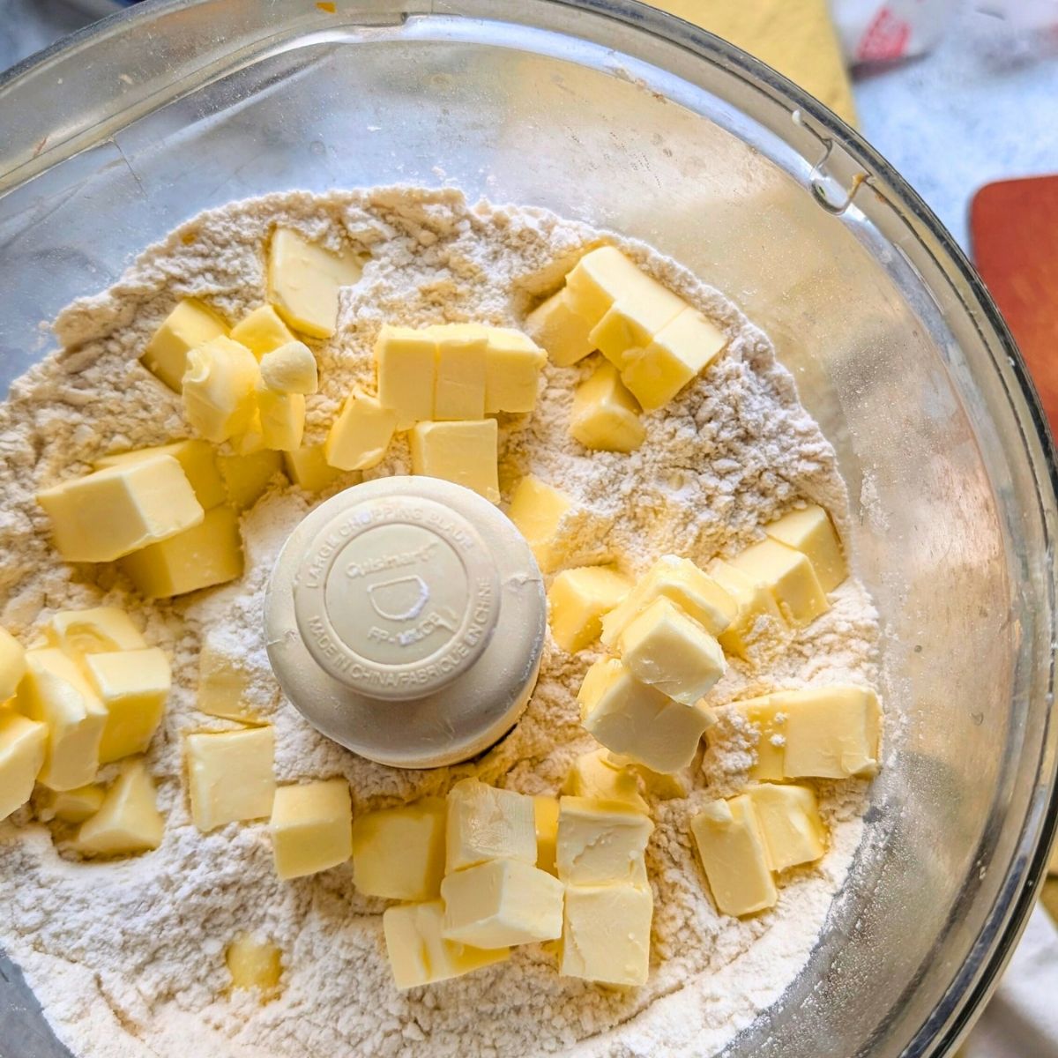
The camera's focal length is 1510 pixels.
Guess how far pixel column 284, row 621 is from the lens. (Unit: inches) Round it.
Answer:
Roughly 9 in from the viewpoint.
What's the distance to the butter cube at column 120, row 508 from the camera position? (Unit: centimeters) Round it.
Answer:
25 cm from the camera.
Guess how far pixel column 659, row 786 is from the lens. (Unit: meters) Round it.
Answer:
Around 0.25 m.
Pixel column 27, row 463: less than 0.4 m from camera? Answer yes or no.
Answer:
yes
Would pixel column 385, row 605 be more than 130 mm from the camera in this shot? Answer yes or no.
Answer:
yes
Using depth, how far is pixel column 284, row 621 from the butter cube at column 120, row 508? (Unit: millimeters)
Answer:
Somewhere around 34 mm.
